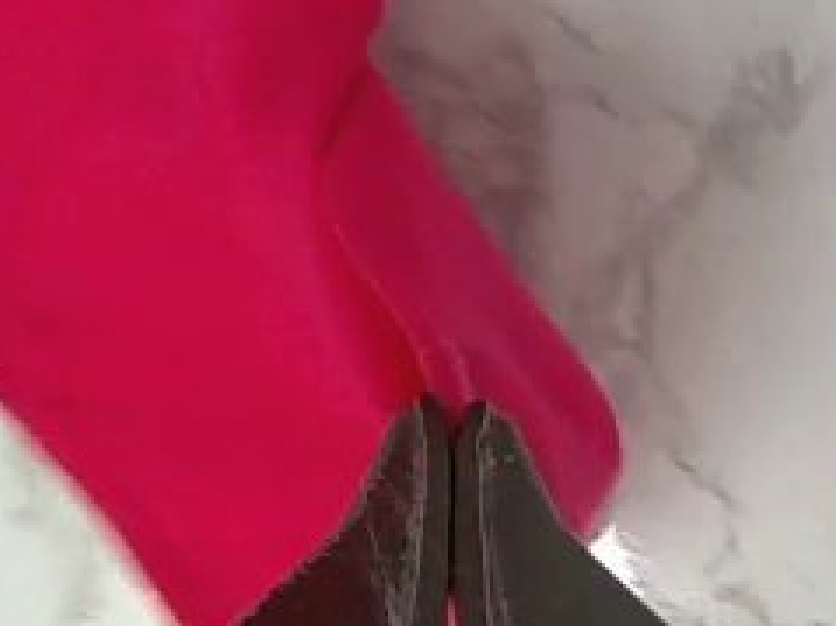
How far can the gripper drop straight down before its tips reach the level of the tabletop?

10.1 centimeters

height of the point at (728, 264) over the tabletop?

0.0 centimeters

